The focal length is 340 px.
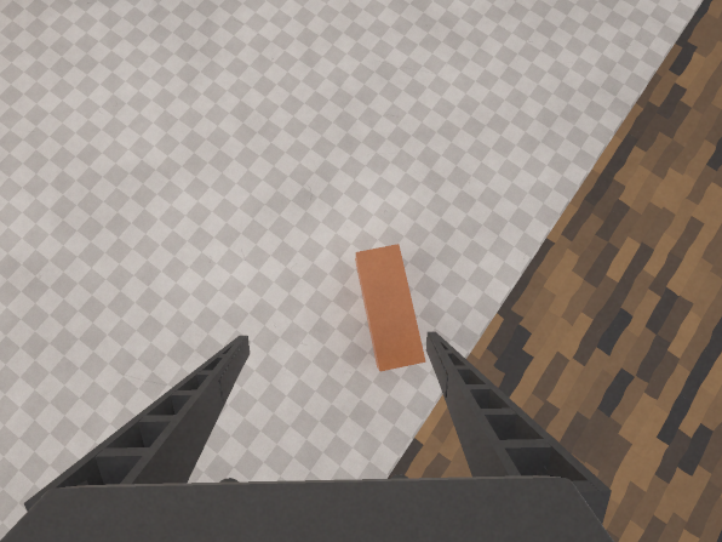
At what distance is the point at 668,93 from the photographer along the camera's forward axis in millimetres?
1289

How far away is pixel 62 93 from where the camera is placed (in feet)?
0.800

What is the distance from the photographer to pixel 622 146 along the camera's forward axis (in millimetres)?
1245

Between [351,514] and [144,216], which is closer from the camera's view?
[351,514]

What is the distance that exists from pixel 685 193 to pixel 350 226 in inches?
60.59

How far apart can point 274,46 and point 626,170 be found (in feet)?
4.662

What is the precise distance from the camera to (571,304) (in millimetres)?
1135

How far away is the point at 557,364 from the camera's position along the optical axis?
3.606 ft

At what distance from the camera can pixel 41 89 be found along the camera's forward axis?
0.801 ft

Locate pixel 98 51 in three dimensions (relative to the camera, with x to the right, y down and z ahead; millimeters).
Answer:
(-195, -163, 251)

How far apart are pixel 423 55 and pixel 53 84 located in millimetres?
272

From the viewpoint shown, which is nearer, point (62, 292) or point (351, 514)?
point (351, 514)

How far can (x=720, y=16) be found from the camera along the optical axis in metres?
1.357

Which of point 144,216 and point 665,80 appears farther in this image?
point 665,80

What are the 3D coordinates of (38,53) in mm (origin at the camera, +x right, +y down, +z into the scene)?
(-240, -160, 249)

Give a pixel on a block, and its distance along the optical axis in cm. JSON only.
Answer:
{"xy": [389, 308], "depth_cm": 19.7}

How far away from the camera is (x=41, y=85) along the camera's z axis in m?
0.245

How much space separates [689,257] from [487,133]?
1.393 m
